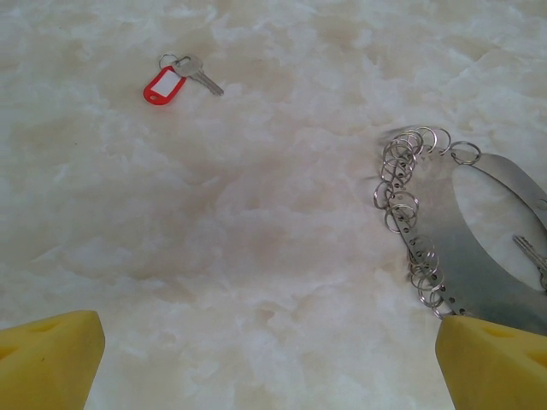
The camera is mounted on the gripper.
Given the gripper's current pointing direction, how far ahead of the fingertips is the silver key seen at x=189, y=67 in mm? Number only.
248
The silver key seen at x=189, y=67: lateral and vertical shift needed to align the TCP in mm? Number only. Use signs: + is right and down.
[-72, -53]
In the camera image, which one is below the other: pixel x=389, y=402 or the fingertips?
Pixel x=389, y=402.
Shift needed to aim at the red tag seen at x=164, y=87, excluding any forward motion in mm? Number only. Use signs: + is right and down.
[-90, -39]
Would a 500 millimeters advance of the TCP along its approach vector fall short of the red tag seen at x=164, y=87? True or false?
False.
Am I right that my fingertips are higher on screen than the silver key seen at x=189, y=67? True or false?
False.
